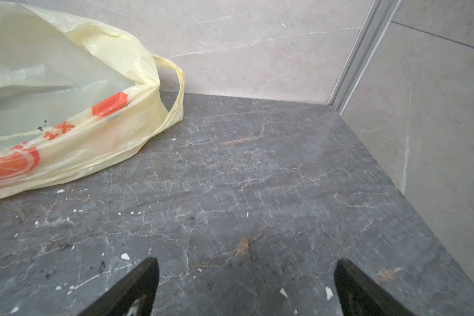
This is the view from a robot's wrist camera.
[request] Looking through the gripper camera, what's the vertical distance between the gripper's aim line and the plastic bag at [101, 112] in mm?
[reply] up 43 mm
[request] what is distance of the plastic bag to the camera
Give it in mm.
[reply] 200 mm
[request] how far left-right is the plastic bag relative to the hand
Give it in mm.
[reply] left 158 mm
